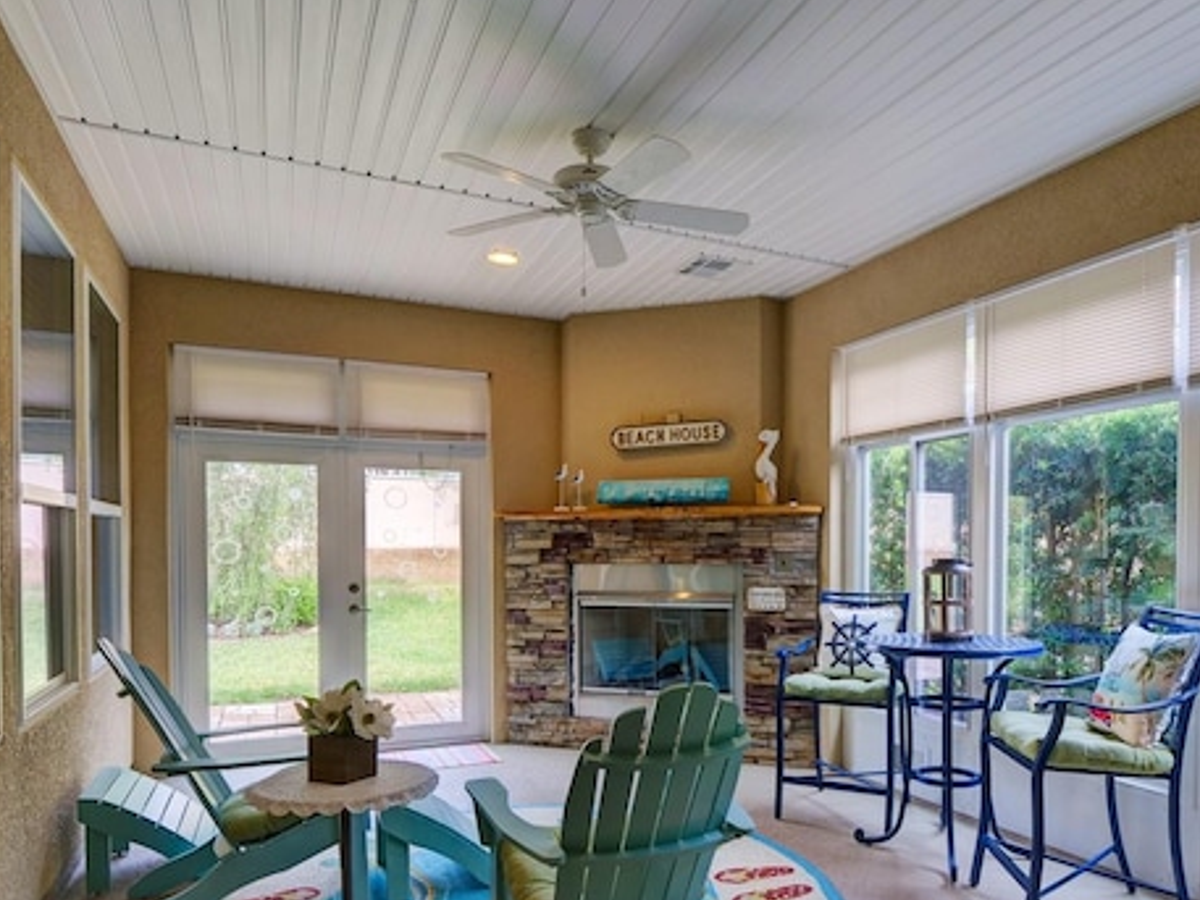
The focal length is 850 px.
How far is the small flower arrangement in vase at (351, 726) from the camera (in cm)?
249.0
